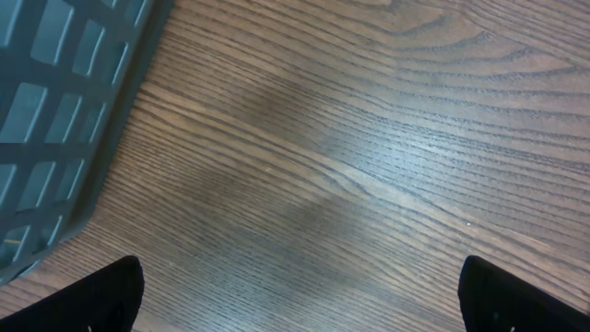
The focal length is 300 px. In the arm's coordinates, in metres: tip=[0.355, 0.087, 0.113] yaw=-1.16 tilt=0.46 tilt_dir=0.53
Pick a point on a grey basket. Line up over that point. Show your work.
Grey basket: pixel (78, 42)
Spot straight below the gripper: (304, 214)
Error right in the picture ≈ -0.103 m
Error up in the picture ≈ 0.090 m
Picture right, in the arm's axes = (cos(yaw), sin(yaw)) = (cos(-1.16), sin(-1.16)) = (0.399, -0.917)
Picture up, in the arm's axes = (-sin(yaw), cos(yaw)) = (0.917, 0.399)
Move = error right × picture right + error up × picture up = -0.103 × (0.399, -0.917) + 0.090 × (0.917, 0.399) = (0.041, 0.130) m
Goal = tip + move = (0.355, 0.087) + (0.041, 0.130) = (0.396, 0.217) m
Length of the move = √(0.041² + 0.130²) = 0.136 m
Lined up before moving (within 0.02 m)? 0.136 ≥ 0.02, so no
